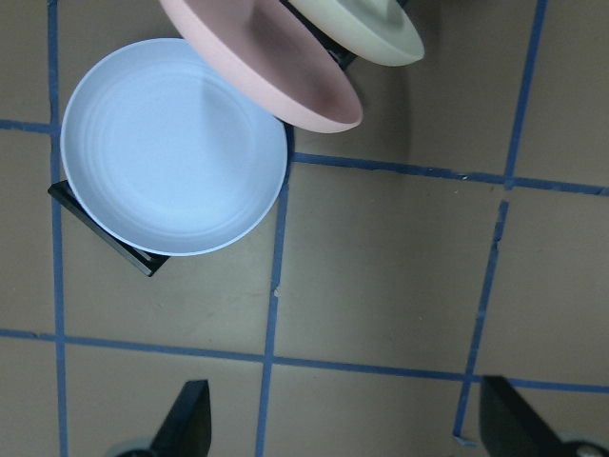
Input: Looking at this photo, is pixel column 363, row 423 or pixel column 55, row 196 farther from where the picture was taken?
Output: pixel column 363, row 423
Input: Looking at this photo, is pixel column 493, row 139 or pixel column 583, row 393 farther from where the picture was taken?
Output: pixel column 583, row 393
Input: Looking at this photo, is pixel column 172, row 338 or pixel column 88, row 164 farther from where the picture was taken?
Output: pixel column 172, row 338
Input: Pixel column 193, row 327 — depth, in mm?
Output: 511 millimeters
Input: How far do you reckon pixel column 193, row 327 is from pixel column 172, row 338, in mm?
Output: 28 millimeters
